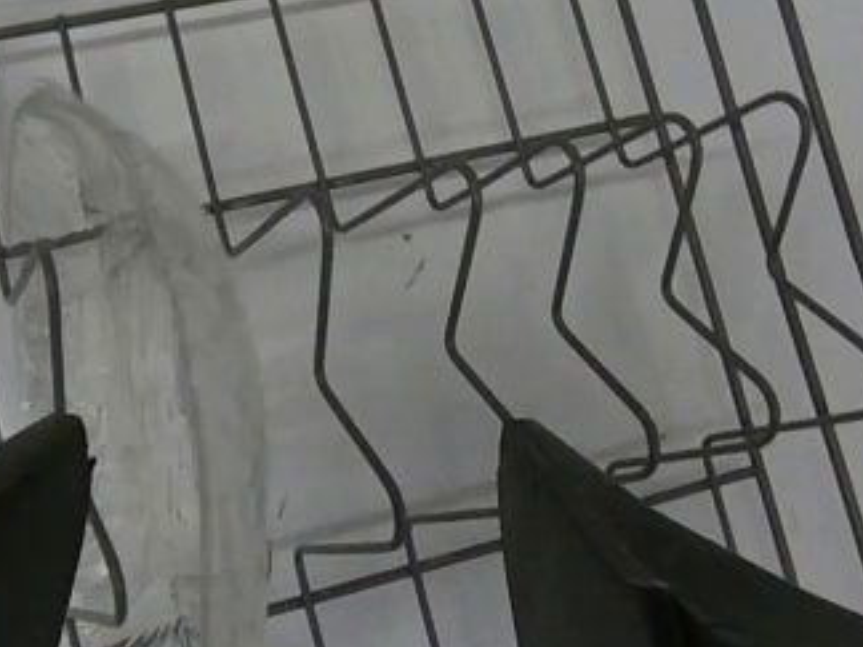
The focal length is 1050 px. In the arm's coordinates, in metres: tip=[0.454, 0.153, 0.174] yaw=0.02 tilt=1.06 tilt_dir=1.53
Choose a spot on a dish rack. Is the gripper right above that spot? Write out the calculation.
Dish rack: at (494, 91)
Spot straight below the gripper: (253, 475)
Offset right in the image ≈ 0.074 m
Offset up in the image ≈ 0.120 m
Image right, in the arm's axes = (cos(yaw), sin(yaw)) = (cos(0.02), sin(0.02)) = (1.000, 0.020)
Image up, in the arm's axes = (-sin(yaw), cos(yaw)) = (-0.020, 1.000)
Move = offset right × image right + offset up × image up = 0.074 × (1.000, 0.020) + 0.120 × (-0.020, 1.000) = (0.072, 0.121) m
New position = tip + move = (0.454, 0.153) + (0.072, 0.121) = (0.526, 0.274) m
Length of the move = √(0.072² + 0.121²) = 0.141 m
Lined up (within 0.02 m)? 0.141 ≥ 0.02, so no
